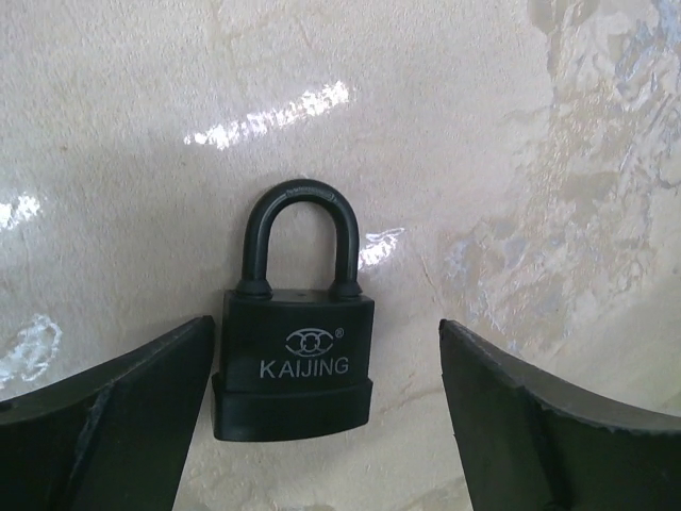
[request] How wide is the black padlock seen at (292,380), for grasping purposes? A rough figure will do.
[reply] 2 inches
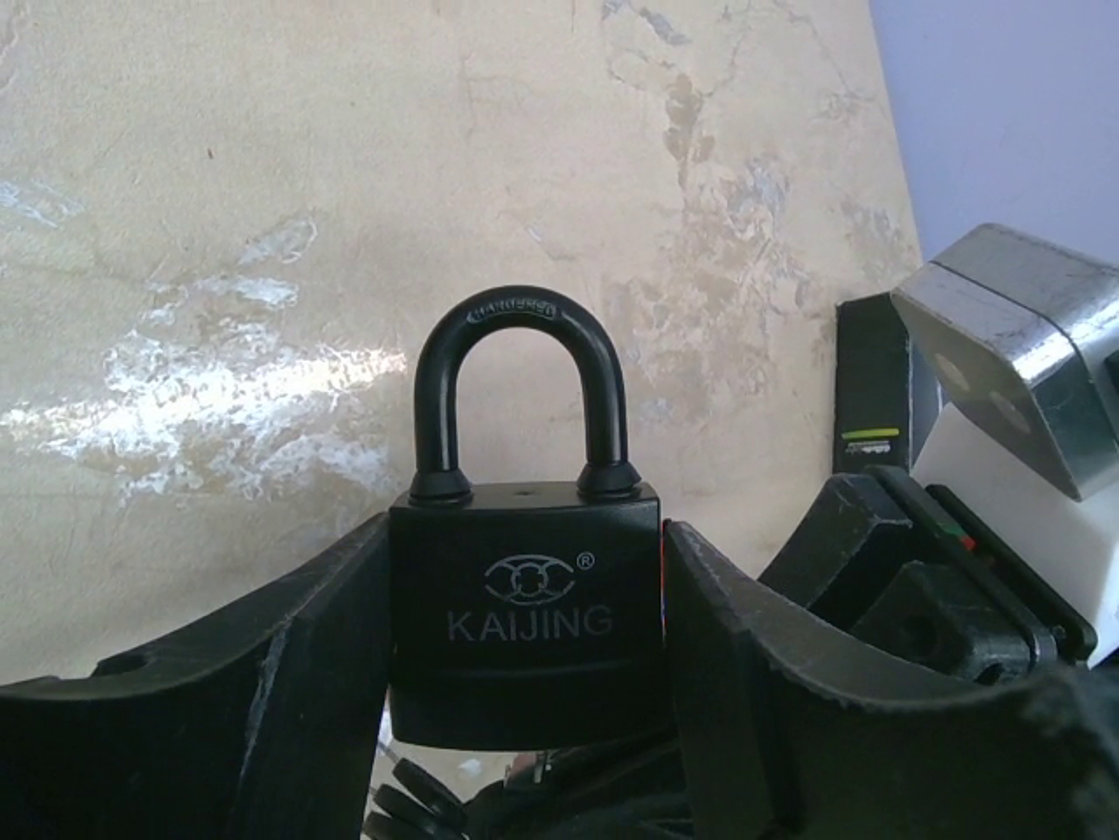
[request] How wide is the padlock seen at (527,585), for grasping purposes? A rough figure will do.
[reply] 2 inches
